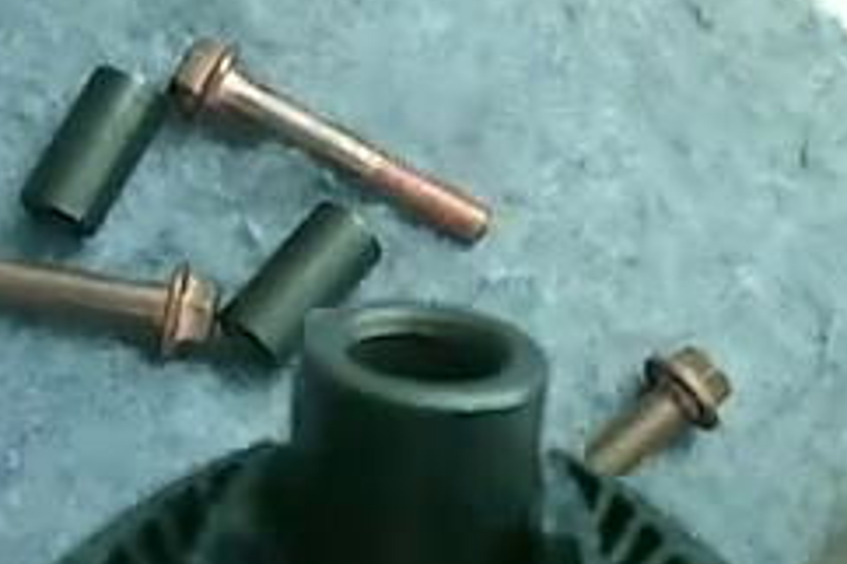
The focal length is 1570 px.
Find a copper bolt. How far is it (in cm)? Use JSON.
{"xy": [211, 82], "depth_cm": 33.3}
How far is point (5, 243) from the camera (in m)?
0.328
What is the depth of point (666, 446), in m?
0.343
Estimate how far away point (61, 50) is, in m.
0.346
